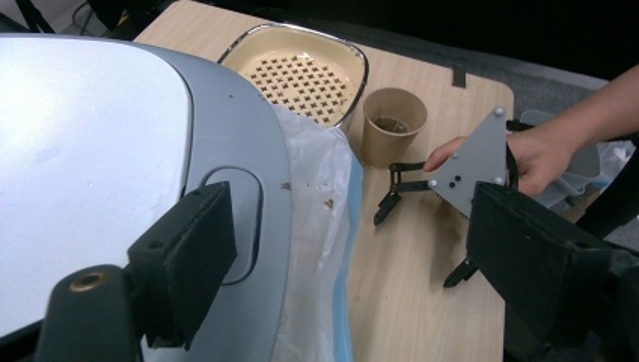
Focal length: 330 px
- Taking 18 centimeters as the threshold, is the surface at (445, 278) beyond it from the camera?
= yes
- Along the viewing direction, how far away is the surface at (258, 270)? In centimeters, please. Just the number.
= 10.4
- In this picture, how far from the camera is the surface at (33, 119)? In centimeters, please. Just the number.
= 13.0
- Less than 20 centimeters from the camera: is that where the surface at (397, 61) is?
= no
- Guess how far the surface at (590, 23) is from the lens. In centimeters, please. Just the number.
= 124.3
